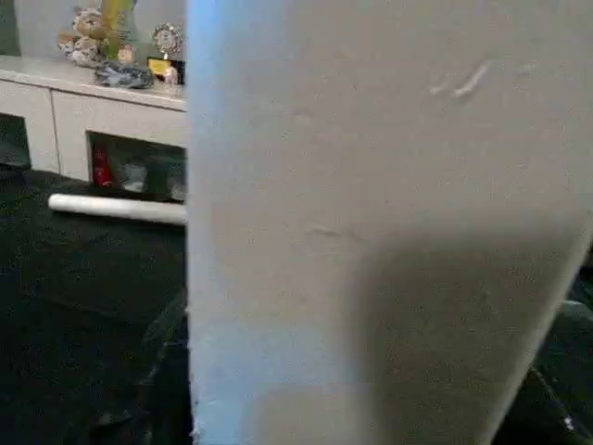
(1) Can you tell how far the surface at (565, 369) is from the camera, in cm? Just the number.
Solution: 32.4
